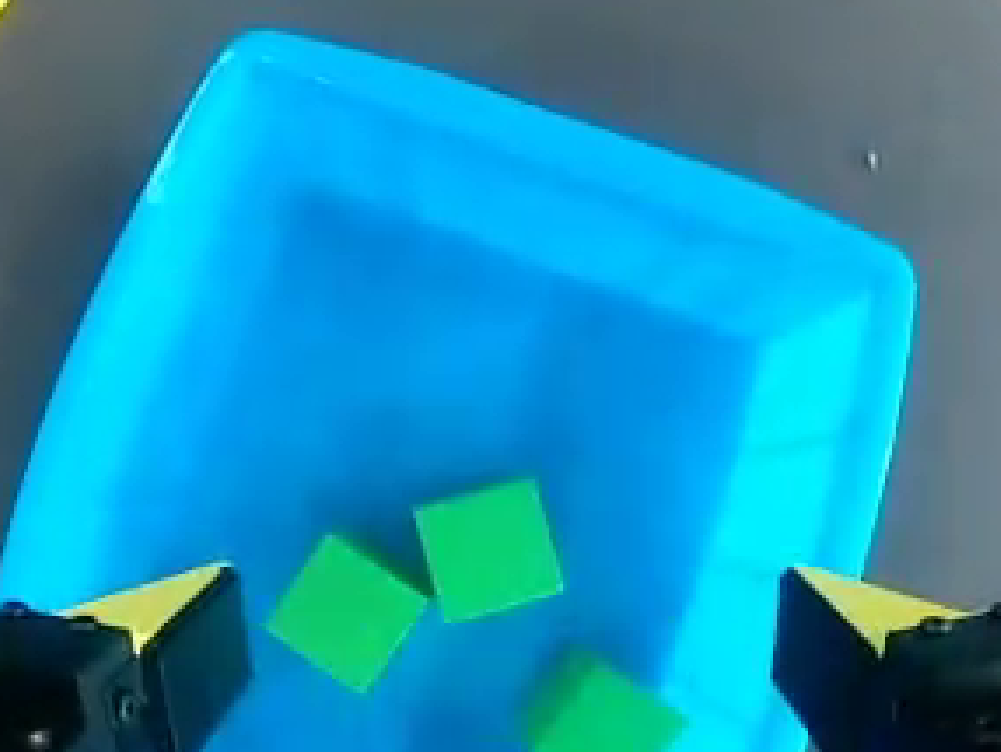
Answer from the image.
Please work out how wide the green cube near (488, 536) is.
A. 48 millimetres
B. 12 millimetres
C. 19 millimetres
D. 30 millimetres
D. 30 millimetres

